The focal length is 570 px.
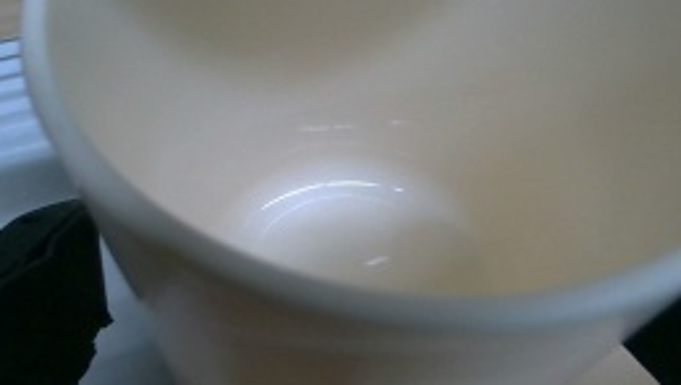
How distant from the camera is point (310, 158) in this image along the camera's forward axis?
0.433 ft

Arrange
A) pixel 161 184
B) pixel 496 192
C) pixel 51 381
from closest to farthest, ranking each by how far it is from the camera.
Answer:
pixel 51 381 → pixel 161 184 → pixel 496 192

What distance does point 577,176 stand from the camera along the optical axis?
9.8cm

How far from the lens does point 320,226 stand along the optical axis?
12.9 cm

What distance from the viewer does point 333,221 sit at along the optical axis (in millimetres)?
130

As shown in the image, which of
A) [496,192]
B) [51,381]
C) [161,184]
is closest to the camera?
[51,381]

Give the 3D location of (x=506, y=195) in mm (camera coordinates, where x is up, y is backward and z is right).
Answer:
(-1, -115, 32)

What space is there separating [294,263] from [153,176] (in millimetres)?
41

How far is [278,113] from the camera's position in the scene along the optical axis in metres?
0.119

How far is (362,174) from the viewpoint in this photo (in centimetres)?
13.6

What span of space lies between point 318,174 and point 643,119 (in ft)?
0.229

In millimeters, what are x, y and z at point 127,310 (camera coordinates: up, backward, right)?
(-28, -131, -51)

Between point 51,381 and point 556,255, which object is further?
point 556,255

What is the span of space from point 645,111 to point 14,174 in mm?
151

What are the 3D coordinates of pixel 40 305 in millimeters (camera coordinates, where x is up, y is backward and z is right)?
(-14, -70, -38)

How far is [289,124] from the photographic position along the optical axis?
0.123 meters

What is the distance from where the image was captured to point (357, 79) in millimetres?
118

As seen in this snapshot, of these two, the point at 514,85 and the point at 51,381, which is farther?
the point at 514,85

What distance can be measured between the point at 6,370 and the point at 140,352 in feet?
0.217

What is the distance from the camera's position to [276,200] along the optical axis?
13.2 centimetres

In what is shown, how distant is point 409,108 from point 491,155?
0.020 metres

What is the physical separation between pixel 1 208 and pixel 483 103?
0.410 feet

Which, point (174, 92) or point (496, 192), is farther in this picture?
point (496, 192)
